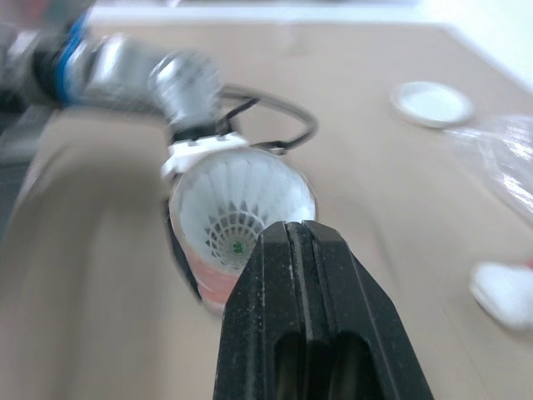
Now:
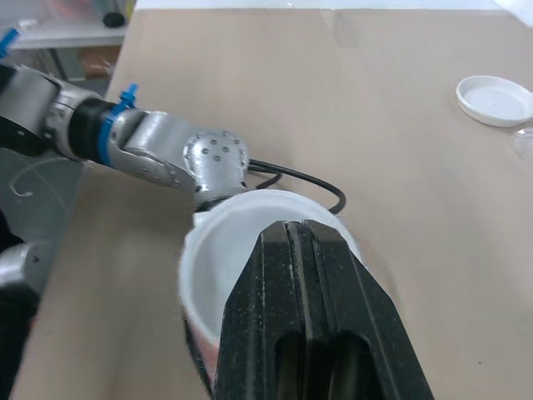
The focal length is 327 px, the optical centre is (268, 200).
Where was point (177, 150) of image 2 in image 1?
moved
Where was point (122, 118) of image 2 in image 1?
moved
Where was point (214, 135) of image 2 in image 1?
moved
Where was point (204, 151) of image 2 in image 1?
moved
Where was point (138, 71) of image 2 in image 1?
hidden
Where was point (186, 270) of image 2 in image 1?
moved
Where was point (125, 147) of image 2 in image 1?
moved
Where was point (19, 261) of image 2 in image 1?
out of view
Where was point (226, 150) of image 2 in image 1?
moved
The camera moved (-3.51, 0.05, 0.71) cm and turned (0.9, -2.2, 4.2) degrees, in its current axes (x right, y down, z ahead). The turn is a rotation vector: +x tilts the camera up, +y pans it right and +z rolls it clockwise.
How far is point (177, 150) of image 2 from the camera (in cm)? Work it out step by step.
Match in image 1: it moved, so can't triangulate
Depth by eye ≈ 27.1 cm
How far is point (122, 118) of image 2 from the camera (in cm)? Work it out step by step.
Match in image 1: it moved, so can't triangulate
Depth by eye ≈ 27.3 cm
